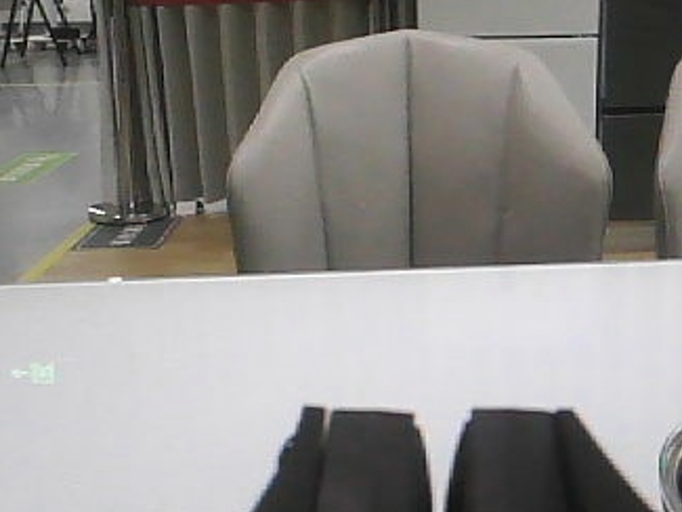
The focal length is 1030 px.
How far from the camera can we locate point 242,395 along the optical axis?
2.196 ft

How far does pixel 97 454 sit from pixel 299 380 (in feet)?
0.47

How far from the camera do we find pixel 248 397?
66.5cm

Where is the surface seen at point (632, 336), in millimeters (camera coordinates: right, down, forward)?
(211, 59, 731)

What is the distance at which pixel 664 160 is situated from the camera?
1243 millimetres

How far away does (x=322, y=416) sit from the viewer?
0.400 ft

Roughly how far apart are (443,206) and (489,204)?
0.06 m

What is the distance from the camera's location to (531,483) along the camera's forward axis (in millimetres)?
107

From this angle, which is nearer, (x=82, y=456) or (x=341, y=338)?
(x=82, y=456)

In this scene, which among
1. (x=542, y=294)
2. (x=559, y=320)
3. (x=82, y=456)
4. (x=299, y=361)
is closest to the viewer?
(x=82, y=456)

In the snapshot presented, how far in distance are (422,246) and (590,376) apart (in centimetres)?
72.0

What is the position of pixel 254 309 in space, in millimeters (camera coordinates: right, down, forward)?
(-67, 42, 822)

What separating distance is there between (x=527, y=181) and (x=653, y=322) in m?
0.57

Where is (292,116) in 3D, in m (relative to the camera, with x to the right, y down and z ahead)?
(-0.061, -0.178, 1.318)

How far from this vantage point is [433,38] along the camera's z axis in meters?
1.39

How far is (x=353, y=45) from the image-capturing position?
4.545ft

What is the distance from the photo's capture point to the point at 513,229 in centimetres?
132.6

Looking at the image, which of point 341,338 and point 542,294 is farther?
point 542,294

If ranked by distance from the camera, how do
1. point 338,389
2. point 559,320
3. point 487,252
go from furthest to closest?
1. point 487,252
2. point 559,320
3. point 338,389

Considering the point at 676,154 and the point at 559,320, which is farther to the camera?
the point at 676,154

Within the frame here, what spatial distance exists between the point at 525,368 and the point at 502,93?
0.71 metres

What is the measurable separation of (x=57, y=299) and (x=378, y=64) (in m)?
0.65

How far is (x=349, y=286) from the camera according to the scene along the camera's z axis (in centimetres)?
86.5
